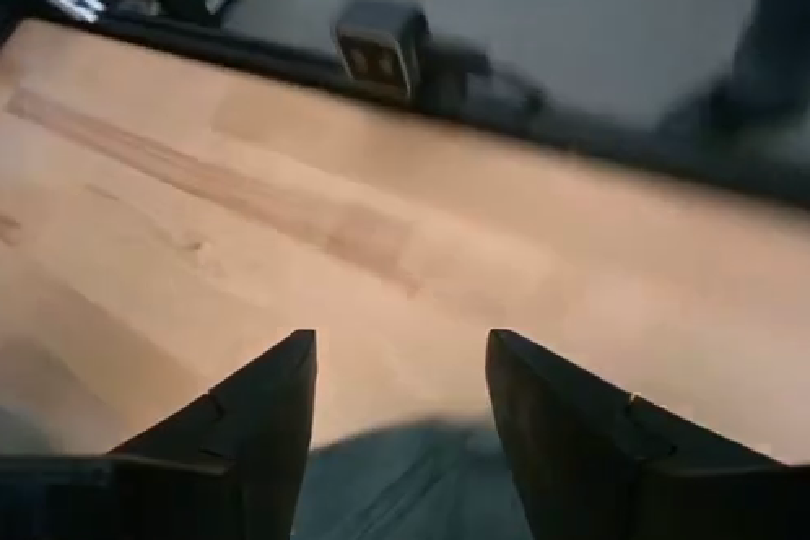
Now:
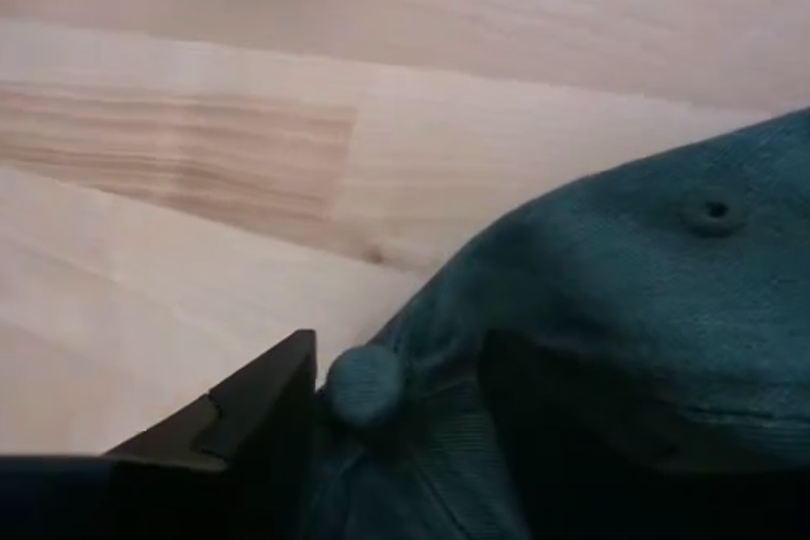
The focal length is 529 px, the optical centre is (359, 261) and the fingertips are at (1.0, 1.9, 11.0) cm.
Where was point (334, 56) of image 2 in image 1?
[411, 202]
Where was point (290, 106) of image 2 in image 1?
[386, 217]
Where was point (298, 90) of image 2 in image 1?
[391, 212]
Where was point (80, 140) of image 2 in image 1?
[281, 212]
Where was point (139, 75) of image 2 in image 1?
[318, 191]
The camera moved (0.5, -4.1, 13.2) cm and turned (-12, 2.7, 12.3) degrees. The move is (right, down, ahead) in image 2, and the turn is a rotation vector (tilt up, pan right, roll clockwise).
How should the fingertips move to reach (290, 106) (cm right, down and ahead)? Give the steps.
Same point in image 1: (386, 217)
Lens distortion: small
With the camera's turn undone = (386, 217) rotated by (12, -2.7, -12.3) degrees = (339, 100)
Disparity in x = 339 - 290 = 49 px
Pixels from centre = 339 - 359 = -20 px
Depth = (focal length * move right - pixels from centre * move ahead) / disparity = (529 * 0.5 - (-20) * 13.2) / 49 = (264.5 - (-264)) / 49 = 528.5 / 49 = 10.8 cm
Right of the camera = (x - centre x) * depth / focal length = (290 - 359) * 10.8 / 529 = -1.4 cm
Down from the camera = (y - centre y) * depth / focal length = (106 - 261) * 10.8 / 529 = -3.2 cm
Offset = (right, down, depth) - fingertips = (-1.4, -3.2, 10.8) - (1.0, 1.9, 11.0) = (-2.4, -5.1, -0.2) cm
Is that point where the fingertips would close? no
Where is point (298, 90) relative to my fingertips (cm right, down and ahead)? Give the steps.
Same point in image 1: (391, 212)
Lens distortion: small
With the camera's turn undone = (391, 212) rotated by (12, -2.7, -12.3) degrees = (343, 94)
Disparity in x = 343 - 298 = 45 px
Pixels from centre = 343 - 359 = -16 px
Depth = (focal length * move right - pixels from centre * move ahead) / disparity = (529 * 0.5 - (-16) * 13.2) / 45 = (264.5 - (-211.2)) / 45 = 475.7 / 45 = 10.6 cm
Right of the camera = (x - centre x) * depth / focal length = (298 - 359) * 10.6 / 529 = -1.2 cm
Down from the camera = (y - centre y) * depth / focal length = (90 - 261) * 10.6 / 529 = -3.4 cm
Offset = (right, down, depth) - fingertips = (-1.2, -3.4, 10.6) - (1.0, 1.9, 11.0) = (-2.2, -5.3, -0.4) cm
Is that point where the fingertips would close? no
